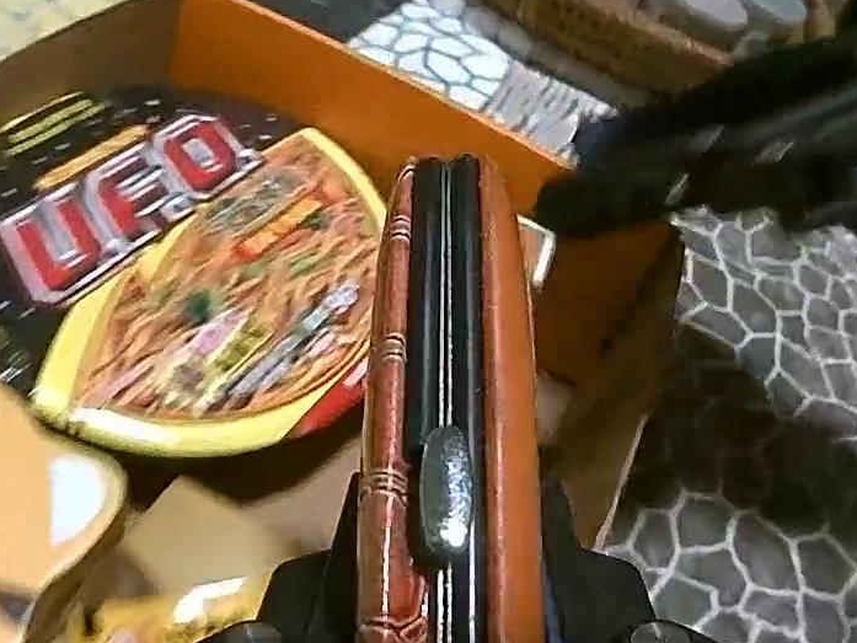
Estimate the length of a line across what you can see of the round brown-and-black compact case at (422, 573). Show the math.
Physical size ≈ 2.1 cm
Edges: (359, 575), (540, 570)
Size in the image = √((540 - 359)² + (575 - 570)²) = 181 px
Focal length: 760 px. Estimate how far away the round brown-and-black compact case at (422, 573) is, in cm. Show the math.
Distance = focal length · physical size / size in the image = 760 · 2.1 / 181 = 8.8 cm
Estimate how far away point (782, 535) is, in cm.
31.3
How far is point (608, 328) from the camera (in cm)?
30.8
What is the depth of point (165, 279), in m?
0.23
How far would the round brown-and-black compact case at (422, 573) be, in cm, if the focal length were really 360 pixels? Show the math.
Distance = focal length · physical size / size in the image = 360 · 2.1 / 181 = 4.2 cm
